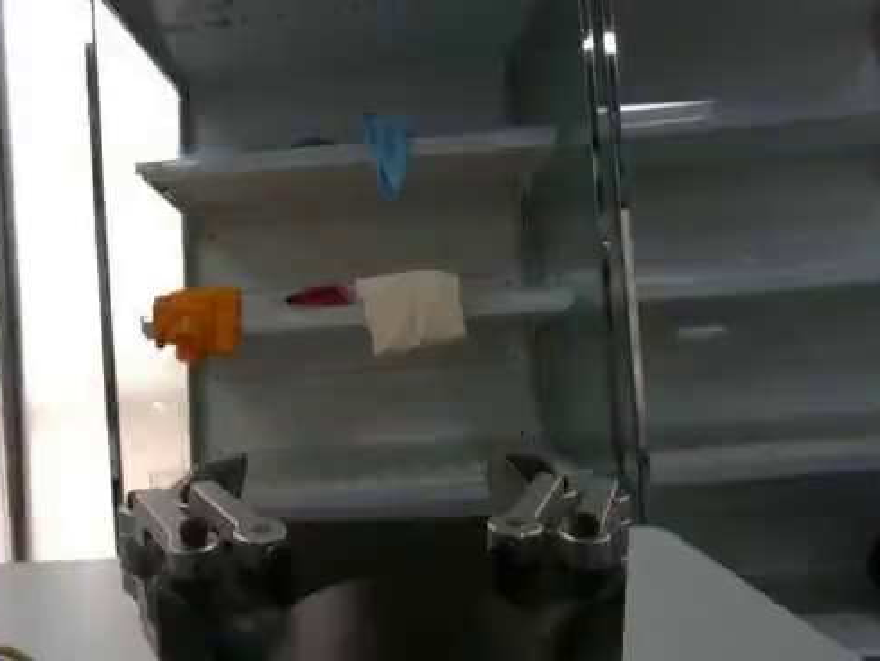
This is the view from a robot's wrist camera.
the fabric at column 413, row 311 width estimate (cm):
19.0
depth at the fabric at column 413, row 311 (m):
1.191
